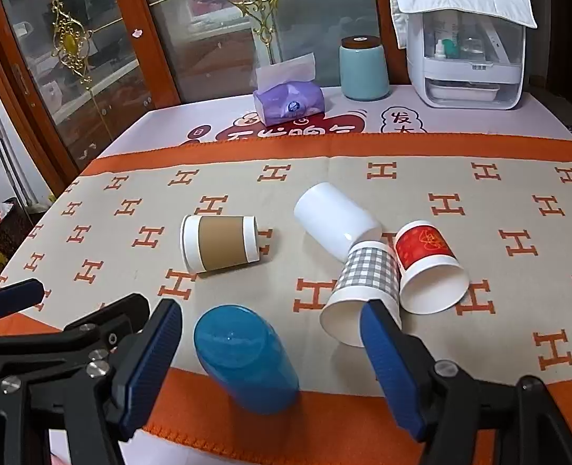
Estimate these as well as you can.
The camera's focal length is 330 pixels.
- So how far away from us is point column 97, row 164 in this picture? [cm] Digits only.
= 69.8
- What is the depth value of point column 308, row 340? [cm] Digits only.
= 30.8
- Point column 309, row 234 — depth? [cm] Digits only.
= 41.1
